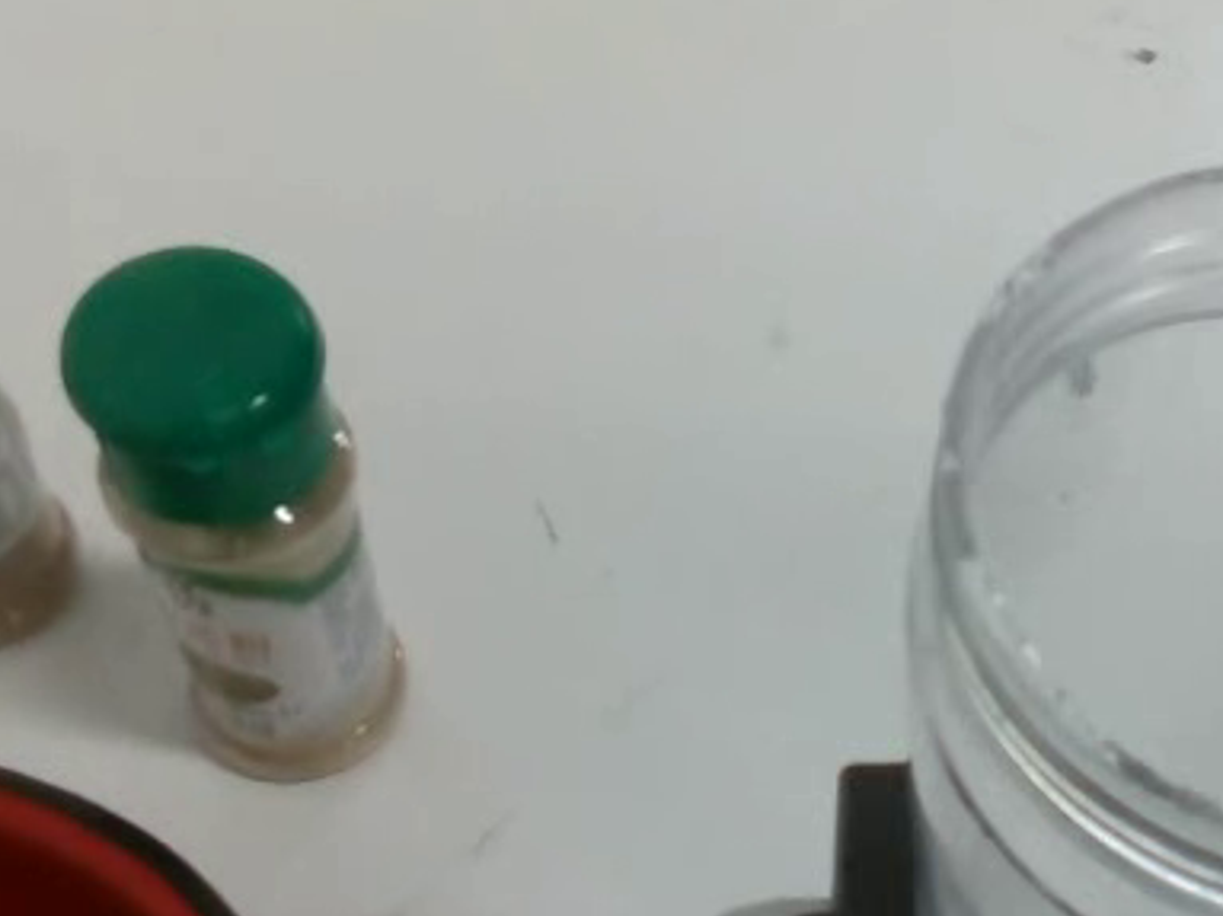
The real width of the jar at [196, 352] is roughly 3.4 centimeters.
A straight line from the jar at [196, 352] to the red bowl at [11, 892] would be 8.7 centimeters long.
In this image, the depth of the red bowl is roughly 29.3 centimeters.
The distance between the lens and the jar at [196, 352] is 28.0 centimeters.
